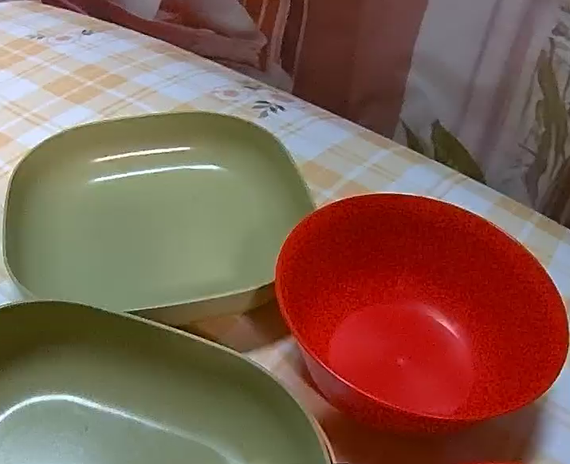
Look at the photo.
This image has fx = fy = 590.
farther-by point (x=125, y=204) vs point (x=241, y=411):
126 millimetres
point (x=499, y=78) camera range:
405 millimetres
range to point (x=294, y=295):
227 millimetres
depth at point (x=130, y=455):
178 millimetres
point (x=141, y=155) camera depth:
327 millimetres
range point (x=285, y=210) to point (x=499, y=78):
214 millimetres
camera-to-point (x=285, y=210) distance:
295 millimetres
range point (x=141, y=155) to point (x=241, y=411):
188 millimetres
